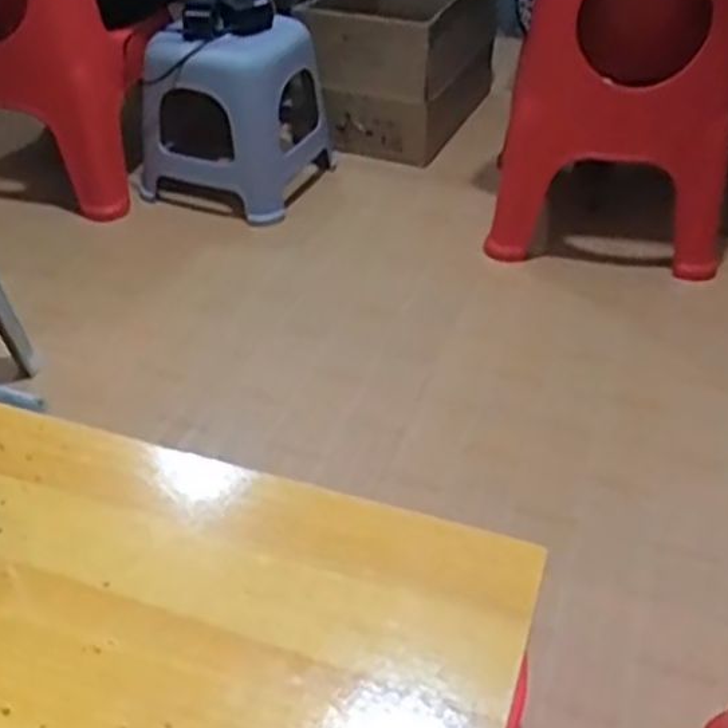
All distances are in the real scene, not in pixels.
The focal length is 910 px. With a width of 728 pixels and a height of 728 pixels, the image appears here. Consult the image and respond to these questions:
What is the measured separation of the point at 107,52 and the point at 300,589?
136.1 cm

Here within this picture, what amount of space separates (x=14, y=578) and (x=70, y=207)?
4.472 ft

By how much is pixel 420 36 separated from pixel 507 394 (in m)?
0.72

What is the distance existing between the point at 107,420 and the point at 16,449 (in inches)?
30.78

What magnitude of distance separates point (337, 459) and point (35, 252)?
72.9cm

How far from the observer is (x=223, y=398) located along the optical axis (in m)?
1.29

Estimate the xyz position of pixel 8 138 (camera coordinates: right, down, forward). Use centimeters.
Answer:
(-64.1, -40.7, 161.6)

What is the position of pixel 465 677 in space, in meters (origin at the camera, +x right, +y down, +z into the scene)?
(0.043, 0.134, 0.392)

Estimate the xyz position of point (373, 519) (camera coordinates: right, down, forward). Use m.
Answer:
(0.005, 0.077, 0.453)

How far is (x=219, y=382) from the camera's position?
1.31 metres

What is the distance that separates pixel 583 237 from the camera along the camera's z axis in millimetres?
1628

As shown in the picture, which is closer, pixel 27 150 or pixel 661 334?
pixel 661 334

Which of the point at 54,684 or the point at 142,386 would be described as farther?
the point at 142,386

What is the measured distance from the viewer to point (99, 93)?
156.9 cm

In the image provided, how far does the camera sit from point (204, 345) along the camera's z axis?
136.5cm

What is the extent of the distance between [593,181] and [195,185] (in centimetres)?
72.5

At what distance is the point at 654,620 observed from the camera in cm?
100.5

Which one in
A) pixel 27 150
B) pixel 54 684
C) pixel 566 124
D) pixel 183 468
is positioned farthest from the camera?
pixel 27 150

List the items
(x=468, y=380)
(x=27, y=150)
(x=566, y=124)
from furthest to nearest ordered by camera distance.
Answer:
(x=27, y=150)
(x=566, y=124)
(x=468, y=380)

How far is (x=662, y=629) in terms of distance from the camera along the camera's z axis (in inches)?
39.25

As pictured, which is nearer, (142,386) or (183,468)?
(183,468)

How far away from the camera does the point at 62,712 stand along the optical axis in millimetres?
377

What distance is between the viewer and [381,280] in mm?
1484
